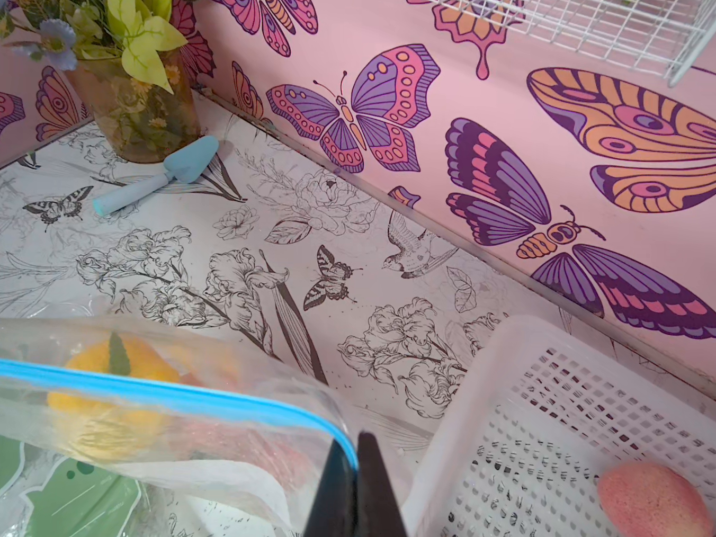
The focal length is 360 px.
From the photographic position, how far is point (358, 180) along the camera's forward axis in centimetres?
59.0

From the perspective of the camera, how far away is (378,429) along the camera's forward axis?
38.2cm

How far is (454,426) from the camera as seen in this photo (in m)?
0.290

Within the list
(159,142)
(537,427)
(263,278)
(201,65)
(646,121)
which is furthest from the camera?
(201,65)

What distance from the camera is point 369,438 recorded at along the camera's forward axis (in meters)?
0.096

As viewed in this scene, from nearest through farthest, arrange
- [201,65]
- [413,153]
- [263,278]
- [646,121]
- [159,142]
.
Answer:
[646,121]
[263,278]
[413,153]
[159,142]
[201,65]

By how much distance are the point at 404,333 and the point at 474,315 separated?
9.4cm

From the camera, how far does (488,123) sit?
413 millimetres

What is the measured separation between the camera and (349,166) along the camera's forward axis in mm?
595

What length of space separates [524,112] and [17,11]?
0.621 meters

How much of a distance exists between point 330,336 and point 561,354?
9.52 inches

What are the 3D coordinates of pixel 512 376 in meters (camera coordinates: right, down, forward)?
(0.160, 0.104, 0.378)

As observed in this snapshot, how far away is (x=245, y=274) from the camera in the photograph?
1.541ft

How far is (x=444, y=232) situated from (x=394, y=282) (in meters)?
0.126

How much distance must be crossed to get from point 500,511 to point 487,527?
0.019 m

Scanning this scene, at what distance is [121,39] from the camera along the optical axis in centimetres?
46.4

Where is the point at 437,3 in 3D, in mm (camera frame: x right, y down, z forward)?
(83, -260, 365)

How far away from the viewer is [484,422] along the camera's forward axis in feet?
1.278

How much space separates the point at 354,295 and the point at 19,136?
658 millimetres

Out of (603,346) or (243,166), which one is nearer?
(603,346)

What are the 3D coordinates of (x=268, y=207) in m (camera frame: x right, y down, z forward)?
(-0.134, -0.086, 0.530)

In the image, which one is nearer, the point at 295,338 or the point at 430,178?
the point at 295,338

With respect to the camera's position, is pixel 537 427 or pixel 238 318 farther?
pixel 238 318
